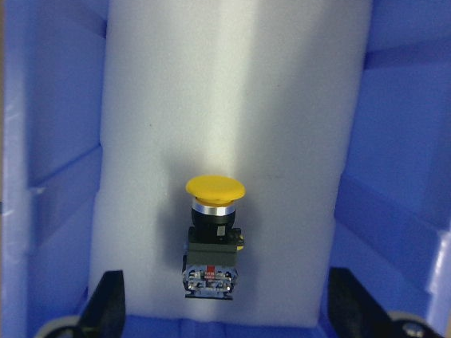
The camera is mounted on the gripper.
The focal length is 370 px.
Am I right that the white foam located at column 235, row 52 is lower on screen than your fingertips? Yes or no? No
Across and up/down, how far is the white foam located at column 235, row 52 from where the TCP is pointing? Right by 1 inch, then up by 4 inches
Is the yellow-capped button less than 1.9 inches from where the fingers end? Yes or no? No
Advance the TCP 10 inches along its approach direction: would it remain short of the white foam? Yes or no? No
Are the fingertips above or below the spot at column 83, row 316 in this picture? Above
